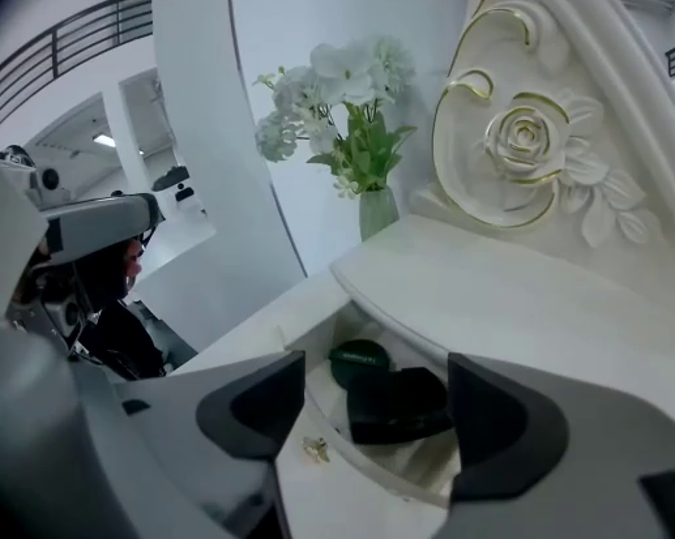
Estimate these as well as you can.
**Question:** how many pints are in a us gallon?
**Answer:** there are 8 pints in a us gallon.

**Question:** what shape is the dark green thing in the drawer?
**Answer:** round, like a disc

**Question:** Give me the range from the camera to the surface at x=327, y=142. I need it in mm. No need to be exact.
**Answer:** 126 mm

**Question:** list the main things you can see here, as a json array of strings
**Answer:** ["gripper jaws", "open drawer", "round dark green object", "black object", "white flowers", "vase", "carved rose decoration", "white furniture", "railing"]

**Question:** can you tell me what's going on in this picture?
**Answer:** a gripper with dark-tipped jaws is in front of an open drawer in a white piece of furniture, with a vase of white flowers and a gold-trimmed carved rose behind it.

**Question:** What depth does the camera see the carved rose at x=524, y=141 at in mm? No need to be exact.
**Answer:** 80 mm

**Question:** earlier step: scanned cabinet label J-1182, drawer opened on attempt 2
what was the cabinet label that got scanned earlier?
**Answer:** the scanned cabinet label was J-1182.

**Question:** Checking: how far is the dark-green lid at x=357, y=358 from my camera right now in mm? No need to be exact.
**Answer:** 175 mm

**Question:** Quick one: depth of the surface at x=349, y=223 in mm? No need to be exact.
**Answer:** 434 mm

